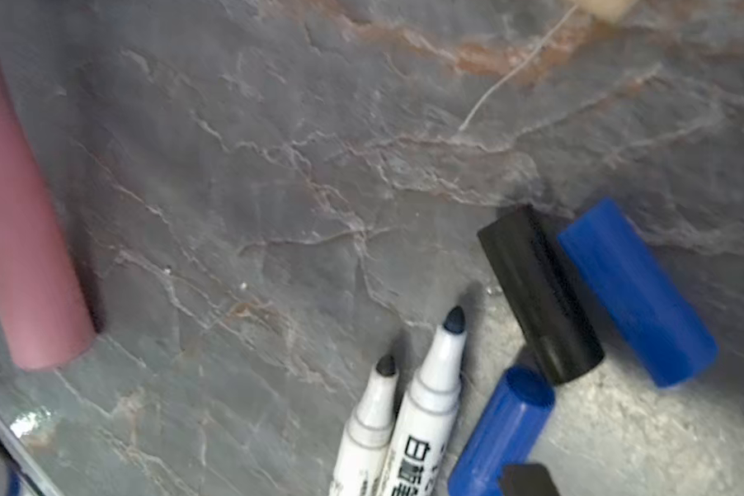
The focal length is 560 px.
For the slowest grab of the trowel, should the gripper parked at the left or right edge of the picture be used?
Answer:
right
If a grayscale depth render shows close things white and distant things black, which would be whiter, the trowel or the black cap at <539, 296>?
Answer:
the black cap
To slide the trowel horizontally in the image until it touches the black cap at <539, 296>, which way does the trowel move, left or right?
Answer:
right
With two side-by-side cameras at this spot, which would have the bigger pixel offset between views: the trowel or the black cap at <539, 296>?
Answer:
the black cap
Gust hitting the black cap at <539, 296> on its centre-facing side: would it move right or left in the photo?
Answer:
right
